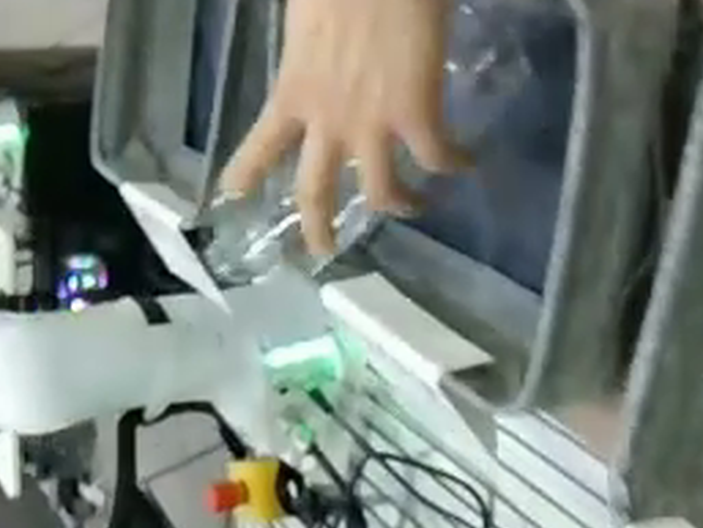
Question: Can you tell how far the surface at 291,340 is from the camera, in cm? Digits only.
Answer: 102.5

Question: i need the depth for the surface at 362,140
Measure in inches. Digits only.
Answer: 18.0

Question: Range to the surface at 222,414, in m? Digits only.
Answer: 1.046

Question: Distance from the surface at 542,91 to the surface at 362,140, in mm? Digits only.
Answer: 178

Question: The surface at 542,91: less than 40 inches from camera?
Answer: yes

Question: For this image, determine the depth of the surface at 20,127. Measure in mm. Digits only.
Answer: 1909

